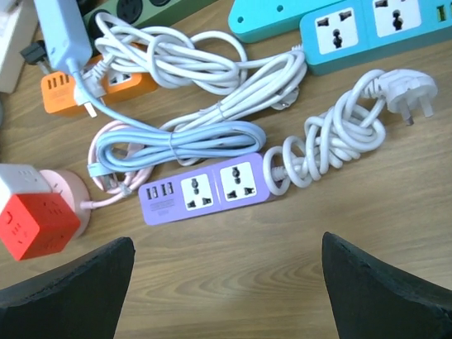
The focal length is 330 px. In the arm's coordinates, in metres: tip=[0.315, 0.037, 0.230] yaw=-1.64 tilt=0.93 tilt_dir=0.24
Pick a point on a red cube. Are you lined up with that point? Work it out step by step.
Red cube: at (34, 226)
Where the gripper would land if lowered straight down: (308, 217)
Offset right in the image ≈ -0.289 m
Offset up in the image ≈ -0.008 m
Image right, in the arm's axes = (cos(yaw), sin(yaw)) = (cos(-1.64), sin(-1.64)) = (-0.069, -0.998)
Image up, in the arm's axes = (-sin(yaw), cos(yaw)) = (0.998, -0.069)
Move = offset right · image right + offset up · image up = -0.289 · (-0.069, -0.998) + (-0.008) · (0.998, -0.069) = (0.012, 0.289) m
Goal = tip + move = (0.315, 0.037) + (0.012, 0.289) = (0.327, 0.326) m
Length of the move = √(0.012² + 0.289²) = 0.289 m
Lined up (within 0.02 m)? 0.289 ≥ 0.02, so no
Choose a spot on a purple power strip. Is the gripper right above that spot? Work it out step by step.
Purple power strip: at (204, 187)
Where the gripper would land if lowered straight down: (308, 217)
Offset right in the image ≈ -0.102 m
Offset up in the image ≈ 0.033 m
Image right, in the arm's axes = (cos(yaw), sin(yaw)) = (cos(-1.64), sin(-1.64)) = (-0.069, -0.998)
Image up, in the arm's axes = (-sin(yaw), cos(yaw)) = (0.998, -0.069)
Move = offset right · image right + offset up · image up = -0.102 · (-0.069, -0.998) + 0.033 · (0.998, -0.069) = (0.040, 0.100) m
Goal = tip + move = (0.315, 0.037) + (0.040, 0.100) = (0.355, 0.137) m
Length of the move = √(0.040² + 0.100²) = 0.108 m
Lined up (within 0.02 m)? 0.108 ≥ 0.02, so no
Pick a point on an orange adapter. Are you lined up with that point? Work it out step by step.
Orange adapter: at (119, 89)
Where the gripper would land if lowered straight down: (308, 217)
Offset right in the image ≈ -0.212 m
Offset up in the image ≈ 0.151 m
Image right, in the arm's axes = (cos(yaw), sin(yaw)) = (cos(-1.64), sin(-1.64)) = (-0.069, -0.998)
Image up, in the arm's axes = (-sin(yaw), cos(yaw)) = (0.998, -0.069)
Move = offset right · image right + offset up · image up = -0.212 · (-0.069, -0.998) + 0.151 · (0.998, -0.069) = (0.165, 0.201) m
Goal = tip + move = (0.315, 0.037) + (0.165, 0.201) = (0.480, 0.238) m
Length of the move = √(0.165² + 0.201²) = 0.260 m
Lined up (within 0.02 m)? 0.260 ≥ 0.02, so no
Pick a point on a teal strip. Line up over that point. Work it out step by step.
Teal strip: at (361, 24)
Where the gripper would land if lowered straight down: (308, 217)
Offset right in the image ≈ 0.054 m
Offset up in the image ≈ 0.172 m
Image right, in the arm's axes = (cos(yaw), sin(yaw)) = (cos(-1.64), sin(-1.64)) = (-0.069, -0.998)
Image up, in the arm's axes = (-sin(yaw), cos(yaw)) = (0.998, -0.069)
Move = offset right · image right + offset up · image up = 0.054 · (-0.069, -0.998) + 0.172 · (0.998, -0.069) = (0.168, -0.066) m
Goal = tip + move = (0.315, 0.037) + (0.168, -0.066) = (0.483, -0.029) m
Length of the move = √(0.168² + (-0.066)²) = 0.180 m
Already lined up (within 0.02 m)? 0.180 ≥ 0.02, so no
